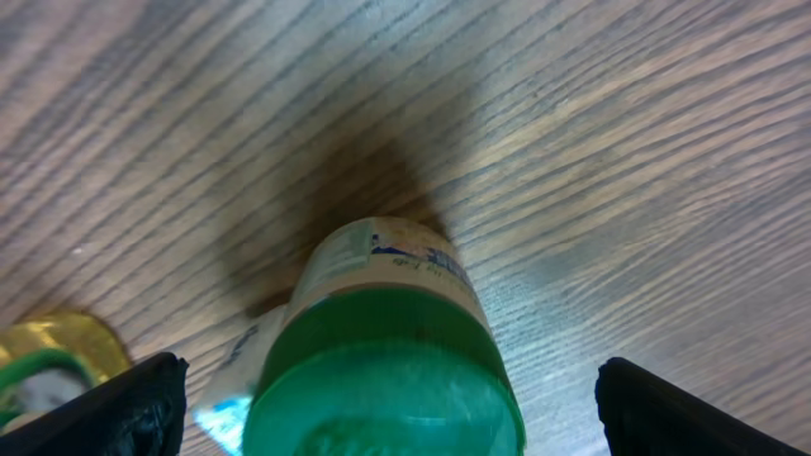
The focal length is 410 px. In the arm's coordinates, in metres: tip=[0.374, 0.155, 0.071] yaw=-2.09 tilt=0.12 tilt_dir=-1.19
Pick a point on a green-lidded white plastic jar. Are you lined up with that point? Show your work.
Green-lidded white plastic jar: at (384, 384)
Where the gripper would land: (400, 377)
Error right in the picture ≈ -0.003 m
Error up in the picture ≈ 0.004 m
Picture right, in the arm's axes = (cos(yaw), sin(yaw)) = (cos(-2.09), sin(-2.09)) = (-0.496, -0.868)
Picture up, in the arm's axes = (-sin(yaw), cos(yaw)) = (0.868, -0.496)
Move = error right × picture right + error up × picture up = -0.003 × (-0.496, -0.868) + 0.004 × (0.868, -0.496) = (0.005, 0.001) m
Target = tip + move = (0.374, 0.155) + (0.005, 0.001) = (0.379, 0.156) m
Distance to move = √(0.005² + 0.001²) = 0.005 m
Lined up (within 0.02 m)? 0.005 < 0.02, so yes
